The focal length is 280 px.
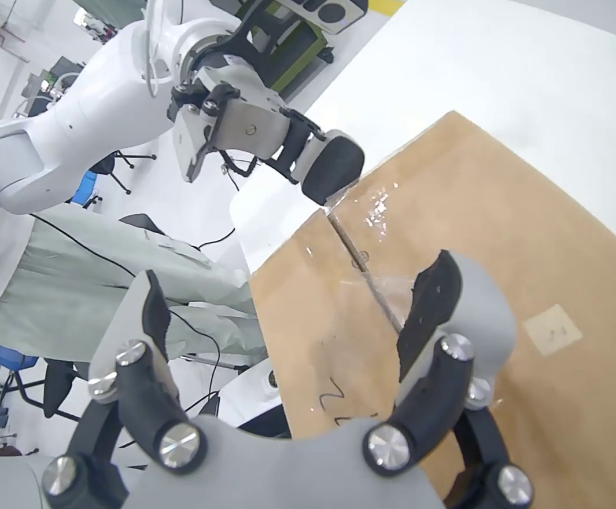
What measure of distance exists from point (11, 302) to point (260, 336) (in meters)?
0.667

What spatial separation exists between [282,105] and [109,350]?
8.16 inches

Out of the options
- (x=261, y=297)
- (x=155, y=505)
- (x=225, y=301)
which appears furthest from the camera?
(x=225, y=301)

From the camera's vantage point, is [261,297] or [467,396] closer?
[467,396]

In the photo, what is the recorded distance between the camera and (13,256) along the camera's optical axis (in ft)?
1.506

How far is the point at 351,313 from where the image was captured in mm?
209

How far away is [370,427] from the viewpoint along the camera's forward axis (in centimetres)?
6.1

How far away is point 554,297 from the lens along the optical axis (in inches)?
5.53

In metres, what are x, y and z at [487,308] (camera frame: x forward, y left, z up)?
(0.077, -0.050, -0.015)

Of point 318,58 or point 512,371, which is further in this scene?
point 318,58

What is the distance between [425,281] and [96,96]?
0.362 m

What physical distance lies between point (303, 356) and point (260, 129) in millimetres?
179

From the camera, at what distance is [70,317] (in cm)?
54.1

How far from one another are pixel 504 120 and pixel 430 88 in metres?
0.129

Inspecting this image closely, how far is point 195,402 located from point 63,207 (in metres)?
1.093

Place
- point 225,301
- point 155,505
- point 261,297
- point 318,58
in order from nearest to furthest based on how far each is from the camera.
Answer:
point 155,505 → point 261,297 → point 225,301 → point 318,58

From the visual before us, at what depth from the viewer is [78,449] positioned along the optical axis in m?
0.060

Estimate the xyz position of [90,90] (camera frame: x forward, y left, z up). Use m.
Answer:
(0.267, 0.232, 0.175)

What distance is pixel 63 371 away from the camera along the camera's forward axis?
1355 mm

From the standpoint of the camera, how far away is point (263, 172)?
0.606 meters

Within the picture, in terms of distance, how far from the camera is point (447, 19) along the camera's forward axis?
0.424 metres

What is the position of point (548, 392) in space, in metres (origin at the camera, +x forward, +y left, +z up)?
(0.130, -0.119, -0.069)
